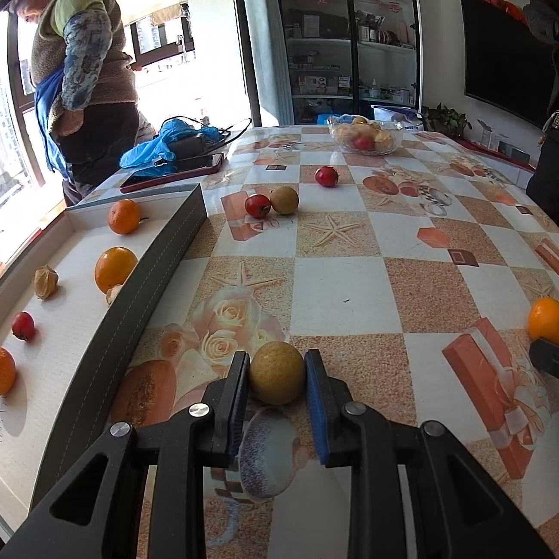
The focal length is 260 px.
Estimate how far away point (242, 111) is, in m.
1.237
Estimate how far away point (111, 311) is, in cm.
11.7
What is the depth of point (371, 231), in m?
0.200
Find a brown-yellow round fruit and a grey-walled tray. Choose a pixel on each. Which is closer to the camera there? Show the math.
Brown-yellow round fruit: at (277, 372), depth ≈ 10.3 cm
Grey-walled tray: at (145, 284), depth ≈ 14.9 cm
Compare the depths: 10.3 < 14.9
Closer to the camera: brown-yellow round fruit
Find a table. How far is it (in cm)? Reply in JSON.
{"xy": [368, 275], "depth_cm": 16.7}
